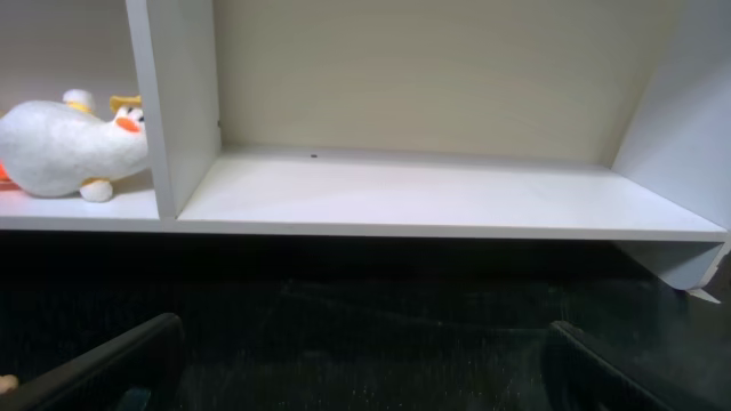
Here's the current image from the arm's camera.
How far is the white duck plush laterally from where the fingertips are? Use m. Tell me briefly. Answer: Around 0.230 m to the left.
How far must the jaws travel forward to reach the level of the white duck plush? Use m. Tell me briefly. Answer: Estimated 0.195 m.
